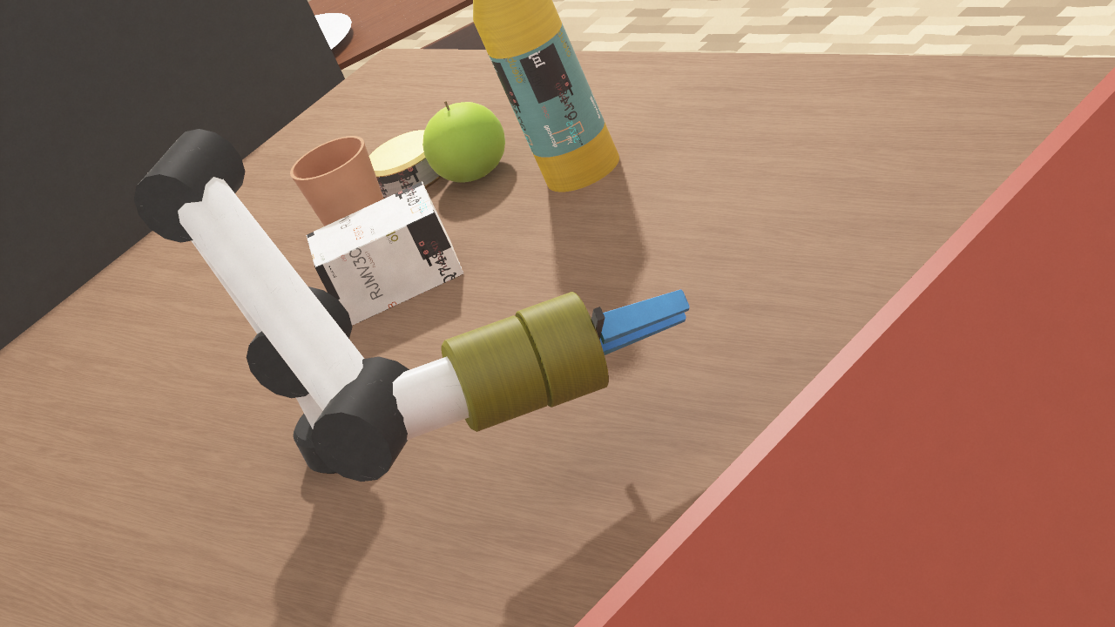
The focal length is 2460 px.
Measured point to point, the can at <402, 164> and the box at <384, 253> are 0.2 m apart.
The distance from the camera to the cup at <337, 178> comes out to 2.4 m.
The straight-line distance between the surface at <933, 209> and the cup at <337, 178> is 0.6 m.
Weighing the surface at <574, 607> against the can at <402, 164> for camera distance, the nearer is the surface at <574, 607>.
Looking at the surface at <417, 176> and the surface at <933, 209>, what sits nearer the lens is the surface at <933, 209>.
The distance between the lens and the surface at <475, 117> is 2.4 m.
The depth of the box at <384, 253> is 2.3 m.
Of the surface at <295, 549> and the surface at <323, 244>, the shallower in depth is the surface at <295, 549>.
